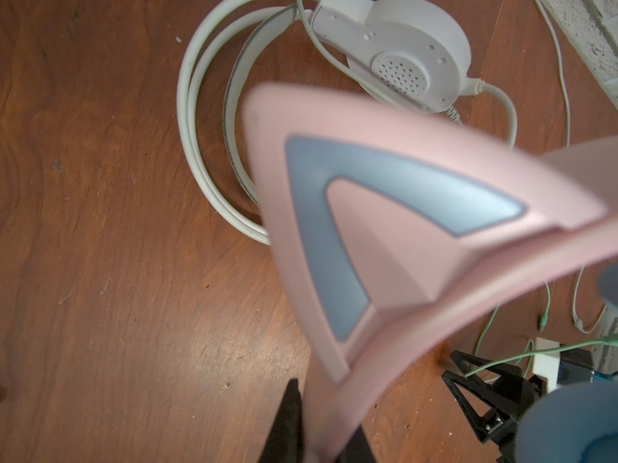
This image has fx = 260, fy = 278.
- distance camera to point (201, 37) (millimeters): 174
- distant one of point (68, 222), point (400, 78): point (400, 78)
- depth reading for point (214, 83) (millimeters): 213
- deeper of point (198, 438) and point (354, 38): point (198, 438)
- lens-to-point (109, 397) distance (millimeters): 210
